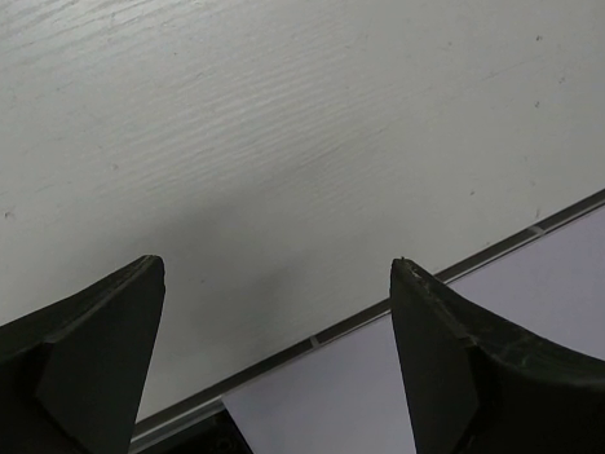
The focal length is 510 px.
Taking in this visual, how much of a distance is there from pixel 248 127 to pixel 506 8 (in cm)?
14.8

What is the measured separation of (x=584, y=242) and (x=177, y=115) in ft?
0.825

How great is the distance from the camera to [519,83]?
0.902ft

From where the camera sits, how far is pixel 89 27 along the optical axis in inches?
8.74

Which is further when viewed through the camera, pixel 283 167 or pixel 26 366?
pixel 283 167

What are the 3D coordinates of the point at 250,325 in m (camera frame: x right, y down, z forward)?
(-0.029, 0.054, 0.282)

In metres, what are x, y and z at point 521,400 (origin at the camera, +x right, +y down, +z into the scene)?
(0.027, 0.021, 0.063)

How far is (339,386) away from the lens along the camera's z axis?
30.3cm

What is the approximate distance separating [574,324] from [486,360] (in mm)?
296

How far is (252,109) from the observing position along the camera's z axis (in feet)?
0.813

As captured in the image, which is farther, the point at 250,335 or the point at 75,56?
the point at 250,335

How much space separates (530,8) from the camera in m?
0.264

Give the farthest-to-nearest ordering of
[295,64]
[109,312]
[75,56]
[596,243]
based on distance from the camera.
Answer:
[596,243], [295,64], [75,56], [109,312]

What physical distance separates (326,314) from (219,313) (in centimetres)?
6.1

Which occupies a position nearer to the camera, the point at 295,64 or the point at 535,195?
the point at 295,64

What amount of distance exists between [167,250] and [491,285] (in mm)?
190

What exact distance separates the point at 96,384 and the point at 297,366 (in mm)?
201

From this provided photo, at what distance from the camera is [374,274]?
0.290 metres

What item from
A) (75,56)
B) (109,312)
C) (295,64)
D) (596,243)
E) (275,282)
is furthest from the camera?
(596,243)

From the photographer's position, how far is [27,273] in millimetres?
248

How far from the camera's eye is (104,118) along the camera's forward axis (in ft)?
0.769

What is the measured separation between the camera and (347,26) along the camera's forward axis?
0.246 meters

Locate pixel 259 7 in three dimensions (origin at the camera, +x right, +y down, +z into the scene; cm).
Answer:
(-2.0, -10.3, 23.5)
